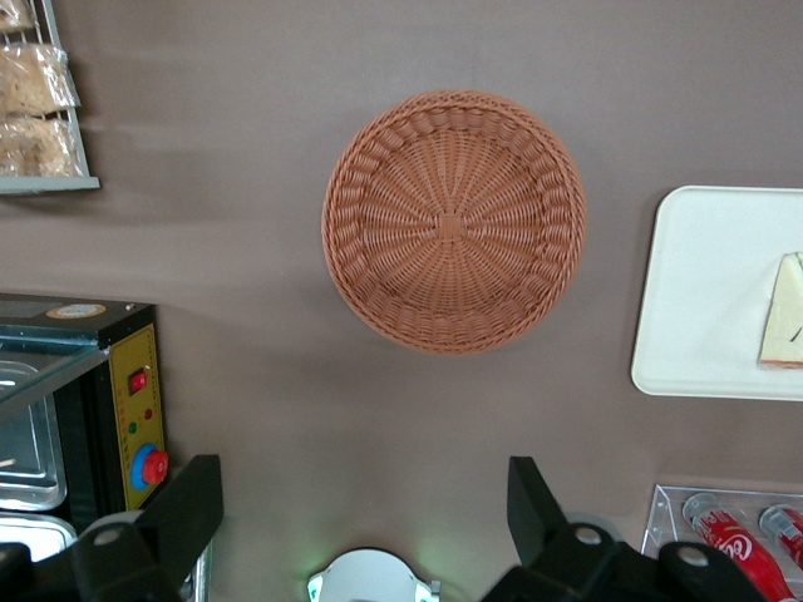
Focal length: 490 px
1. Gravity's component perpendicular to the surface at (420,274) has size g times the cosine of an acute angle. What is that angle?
0°.
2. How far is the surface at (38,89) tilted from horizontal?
7°.
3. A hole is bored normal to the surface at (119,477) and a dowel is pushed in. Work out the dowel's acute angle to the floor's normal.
78°.
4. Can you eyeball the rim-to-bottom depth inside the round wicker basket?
1.8 inches.
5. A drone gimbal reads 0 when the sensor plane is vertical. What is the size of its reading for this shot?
75°.
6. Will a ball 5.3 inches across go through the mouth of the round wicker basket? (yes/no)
Yes.
